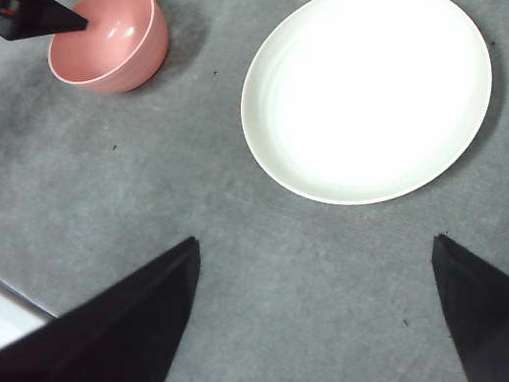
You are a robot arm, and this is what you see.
Sideways distance, fingertips to the white plate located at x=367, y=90 (cm)? No need to be exact.
Answer:
right 4
whats the distance gripper tips -> the bowl located at x=110, y=56
(in cm) No need to be exact. Leave out the unit.
Answer:
44
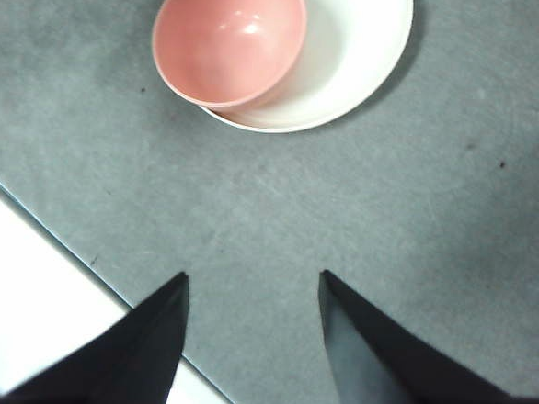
Sideways distance, fingertips to the white plate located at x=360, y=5 (cm)? No need to be exact.
Answer:
right 9
whats the distance gripper tips -> the bowl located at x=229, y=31
(in cm) No need to be exact. Leave out the unit.
Answer:
29
